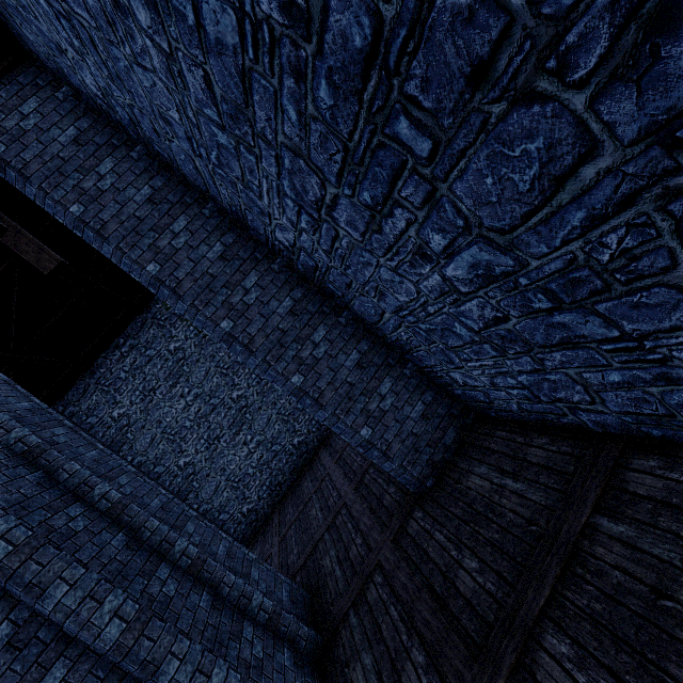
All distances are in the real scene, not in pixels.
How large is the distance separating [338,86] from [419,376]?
483 centimetres

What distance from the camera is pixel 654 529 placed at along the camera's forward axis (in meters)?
2.87

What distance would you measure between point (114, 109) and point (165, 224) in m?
1.74

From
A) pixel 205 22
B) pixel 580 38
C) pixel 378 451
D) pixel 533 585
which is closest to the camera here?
pixel 580 38

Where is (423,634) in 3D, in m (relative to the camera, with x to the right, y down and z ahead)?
(0.99, 3.54, 4.13)

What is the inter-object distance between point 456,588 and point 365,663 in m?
1.74

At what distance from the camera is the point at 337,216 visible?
362cm

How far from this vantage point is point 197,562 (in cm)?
534

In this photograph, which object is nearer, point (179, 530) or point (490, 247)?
point (490, 247)

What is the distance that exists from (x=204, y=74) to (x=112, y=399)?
591 inches

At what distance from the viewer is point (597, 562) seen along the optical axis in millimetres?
3061

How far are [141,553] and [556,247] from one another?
6208 mm

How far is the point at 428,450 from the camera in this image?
20.0ft

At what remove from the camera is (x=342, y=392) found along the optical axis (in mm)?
5938

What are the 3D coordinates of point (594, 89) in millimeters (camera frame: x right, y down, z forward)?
(1069, -1065, 1440)

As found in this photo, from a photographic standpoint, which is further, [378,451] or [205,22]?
[378,451]

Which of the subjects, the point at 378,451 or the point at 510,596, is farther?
the point at 378,451

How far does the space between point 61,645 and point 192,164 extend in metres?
6.31

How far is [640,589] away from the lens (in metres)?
2.68

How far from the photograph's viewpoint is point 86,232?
18.3 ft

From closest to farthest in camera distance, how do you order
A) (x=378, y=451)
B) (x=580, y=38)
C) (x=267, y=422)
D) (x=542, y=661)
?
1. (x=580, y=38)
2. (x=542, y=661)
3. (x=378, y=451)
4. (x=267, y=422)

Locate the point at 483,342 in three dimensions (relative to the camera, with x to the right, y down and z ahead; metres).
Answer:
(1.62, 0.01, 3.88)

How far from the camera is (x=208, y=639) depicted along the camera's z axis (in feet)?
14.2
